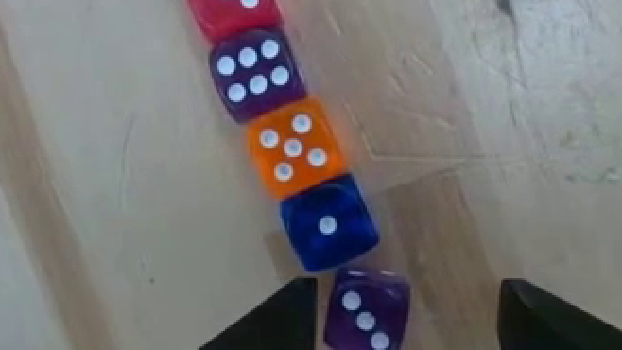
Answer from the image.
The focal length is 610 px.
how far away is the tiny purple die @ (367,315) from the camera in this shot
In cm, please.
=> around 11 cm
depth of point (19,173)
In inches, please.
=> around 5 in
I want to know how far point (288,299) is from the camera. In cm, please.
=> around 9 cm
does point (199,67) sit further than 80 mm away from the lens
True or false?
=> true
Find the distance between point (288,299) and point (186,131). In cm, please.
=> around 4 cm
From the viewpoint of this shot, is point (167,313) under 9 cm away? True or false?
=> false
